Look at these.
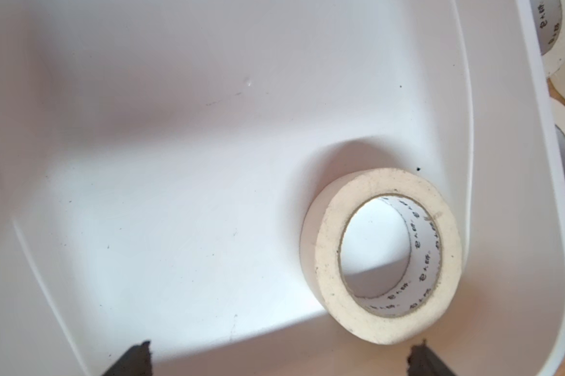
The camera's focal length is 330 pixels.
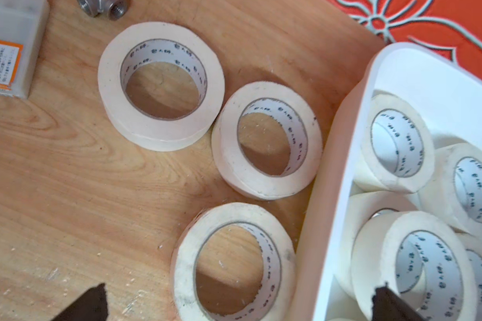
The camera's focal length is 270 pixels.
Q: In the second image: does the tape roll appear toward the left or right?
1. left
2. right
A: 1. left
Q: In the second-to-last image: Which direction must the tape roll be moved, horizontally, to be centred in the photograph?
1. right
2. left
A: 2. left
